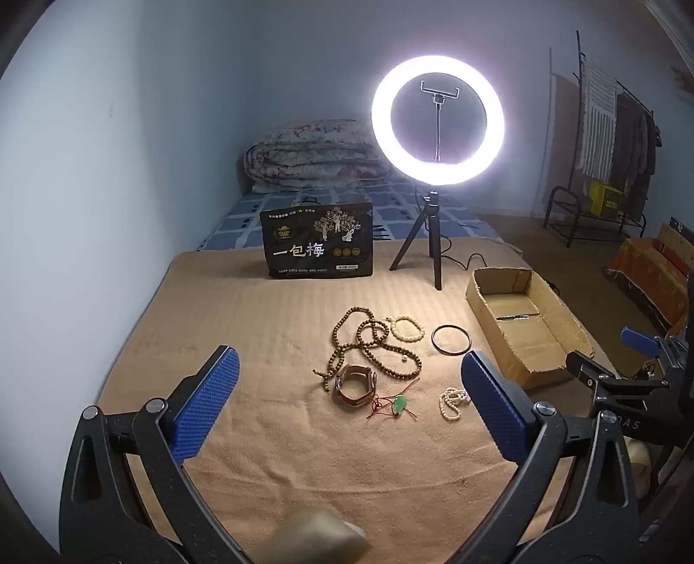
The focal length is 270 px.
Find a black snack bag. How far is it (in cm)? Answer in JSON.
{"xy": [307, 241], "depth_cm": 57.2}
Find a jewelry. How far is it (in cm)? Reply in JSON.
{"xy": [454, 396], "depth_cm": 33.4}
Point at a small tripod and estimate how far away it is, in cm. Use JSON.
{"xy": [439, 96], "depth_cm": 39.0}
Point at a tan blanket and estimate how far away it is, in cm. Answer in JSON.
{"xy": [417, 482], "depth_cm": 23.4}
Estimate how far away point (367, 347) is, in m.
0.424
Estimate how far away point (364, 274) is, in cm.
59.4
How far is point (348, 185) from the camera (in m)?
1.252
